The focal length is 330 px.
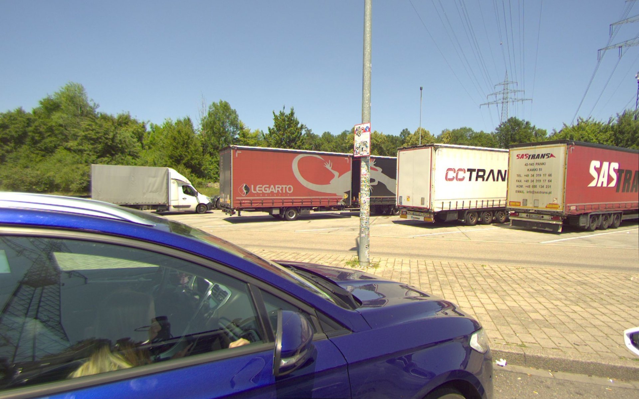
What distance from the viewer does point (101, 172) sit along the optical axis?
2036 cm

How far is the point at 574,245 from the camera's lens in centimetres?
1093

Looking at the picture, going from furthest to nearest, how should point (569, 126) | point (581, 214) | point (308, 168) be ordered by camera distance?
point (569, 126)
point (308, 168)
point (581, 214)

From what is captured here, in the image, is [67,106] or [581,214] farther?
[67,106]

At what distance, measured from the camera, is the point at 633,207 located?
19.7 metres

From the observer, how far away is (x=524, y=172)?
15603 millimetres

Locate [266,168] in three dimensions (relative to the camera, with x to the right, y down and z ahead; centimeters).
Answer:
(-308, -182, 1826)

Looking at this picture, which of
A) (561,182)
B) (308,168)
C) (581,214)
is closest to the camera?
(561,182)

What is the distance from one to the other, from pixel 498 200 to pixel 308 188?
10.9 m

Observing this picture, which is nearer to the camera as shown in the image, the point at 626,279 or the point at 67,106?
the point at 626,279

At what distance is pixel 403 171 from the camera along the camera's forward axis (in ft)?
57.0

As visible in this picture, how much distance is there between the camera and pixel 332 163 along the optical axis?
67.2ft

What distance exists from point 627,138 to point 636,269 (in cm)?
4019

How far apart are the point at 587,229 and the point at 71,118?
171 ft

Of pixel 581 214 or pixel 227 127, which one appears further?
pixel 227 127

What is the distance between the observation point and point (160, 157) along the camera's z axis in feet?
125

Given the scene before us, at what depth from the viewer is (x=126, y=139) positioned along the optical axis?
3989 centimetres

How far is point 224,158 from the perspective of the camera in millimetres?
18017

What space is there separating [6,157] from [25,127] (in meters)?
3.74

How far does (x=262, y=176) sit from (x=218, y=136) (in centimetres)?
2641

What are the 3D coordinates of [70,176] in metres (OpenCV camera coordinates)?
(-22.10, -2.19, 28.85)

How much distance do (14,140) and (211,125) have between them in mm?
21761

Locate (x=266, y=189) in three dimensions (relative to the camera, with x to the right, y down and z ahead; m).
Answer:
(-3.12, -0.68, 18.28)
